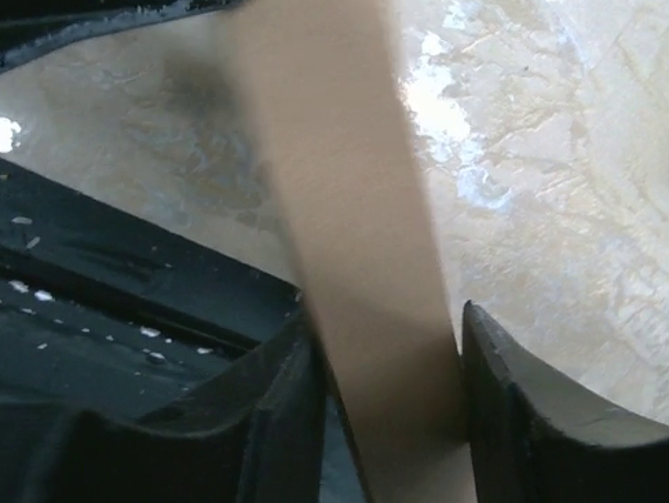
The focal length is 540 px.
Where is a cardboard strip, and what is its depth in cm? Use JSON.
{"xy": [314, 72], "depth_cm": 10.0}
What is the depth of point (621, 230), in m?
0.301
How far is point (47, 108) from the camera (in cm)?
19.7
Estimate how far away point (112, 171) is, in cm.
20.9
